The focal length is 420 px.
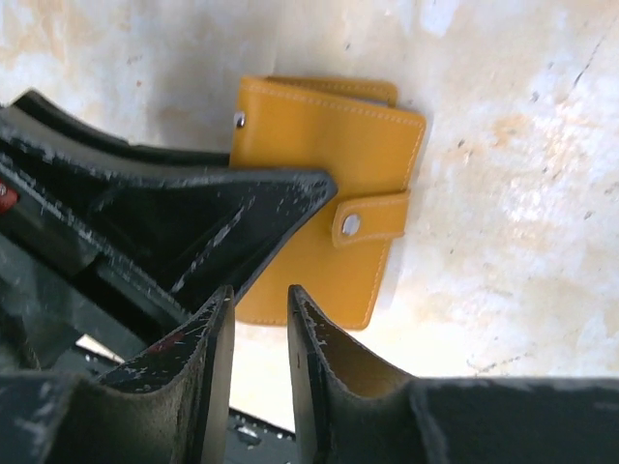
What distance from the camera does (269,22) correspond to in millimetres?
185

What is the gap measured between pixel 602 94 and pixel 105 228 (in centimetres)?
19.0

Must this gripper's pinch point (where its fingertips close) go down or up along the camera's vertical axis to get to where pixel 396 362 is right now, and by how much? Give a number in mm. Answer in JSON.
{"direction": "down", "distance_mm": 50}

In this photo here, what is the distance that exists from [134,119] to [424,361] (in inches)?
7.91

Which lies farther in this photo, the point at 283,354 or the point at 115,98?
the point at 283,354

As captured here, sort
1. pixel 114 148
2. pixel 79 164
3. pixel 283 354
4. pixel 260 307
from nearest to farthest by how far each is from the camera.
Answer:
pixel 79 164 → pixel 114 148 → pixel 260 307 → pixel 283 354

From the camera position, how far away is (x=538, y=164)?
0.602ft

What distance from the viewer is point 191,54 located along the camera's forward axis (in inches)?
7.73

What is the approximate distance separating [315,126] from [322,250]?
0.181 feet

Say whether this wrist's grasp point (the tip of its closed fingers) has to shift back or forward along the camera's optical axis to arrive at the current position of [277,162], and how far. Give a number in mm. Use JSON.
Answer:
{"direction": "forward", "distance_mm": 19}

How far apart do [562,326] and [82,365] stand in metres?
0.302

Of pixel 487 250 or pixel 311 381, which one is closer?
pixel 311 381

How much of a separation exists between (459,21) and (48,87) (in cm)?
20.9

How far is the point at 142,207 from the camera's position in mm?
140

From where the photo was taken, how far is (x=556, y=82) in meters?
0.172

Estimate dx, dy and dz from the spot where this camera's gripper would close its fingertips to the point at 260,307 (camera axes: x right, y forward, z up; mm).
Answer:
(-5, 42, -13)

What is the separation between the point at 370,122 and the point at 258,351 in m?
0.151

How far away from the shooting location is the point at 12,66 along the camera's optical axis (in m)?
0.219

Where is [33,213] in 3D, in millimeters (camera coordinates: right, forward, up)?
(-82, 116, 6)

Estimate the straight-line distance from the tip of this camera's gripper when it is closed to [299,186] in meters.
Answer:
0.046

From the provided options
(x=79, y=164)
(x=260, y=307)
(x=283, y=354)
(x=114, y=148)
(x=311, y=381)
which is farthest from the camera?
(x=283, y=354)

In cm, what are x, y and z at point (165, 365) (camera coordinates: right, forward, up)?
(-2.7, 7.6, -2.5)

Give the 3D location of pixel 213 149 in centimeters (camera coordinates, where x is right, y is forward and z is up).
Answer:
(-5.0, 21.1, 4.2)

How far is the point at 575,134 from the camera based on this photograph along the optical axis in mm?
177

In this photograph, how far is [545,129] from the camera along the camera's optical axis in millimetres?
178

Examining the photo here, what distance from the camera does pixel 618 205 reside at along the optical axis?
0.600ft

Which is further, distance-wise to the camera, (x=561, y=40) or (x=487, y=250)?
(x=487, y=250)
